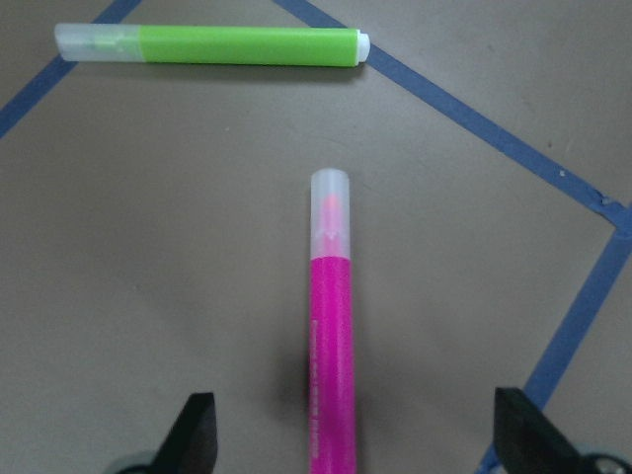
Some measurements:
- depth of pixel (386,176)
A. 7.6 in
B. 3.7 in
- A.
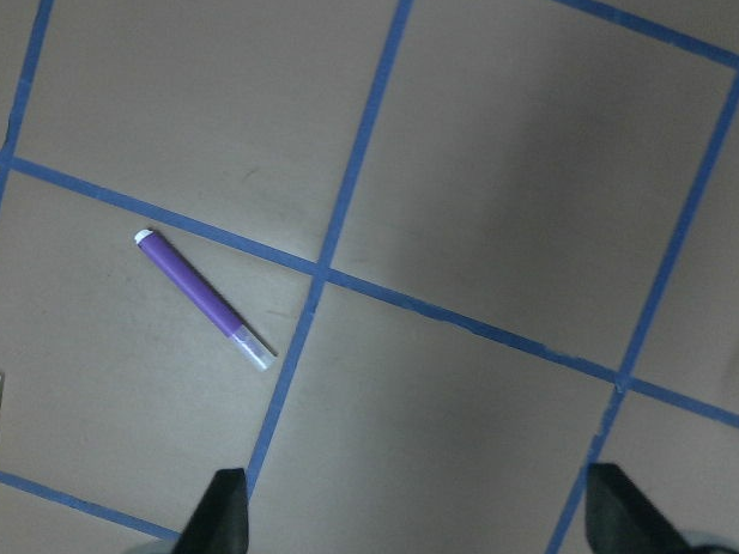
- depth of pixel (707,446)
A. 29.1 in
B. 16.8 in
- B.
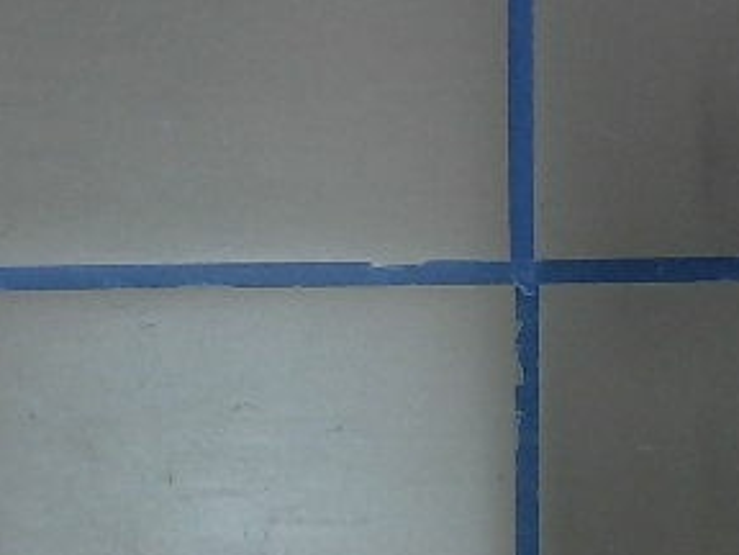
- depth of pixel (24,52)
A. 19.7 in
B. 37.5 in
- A.
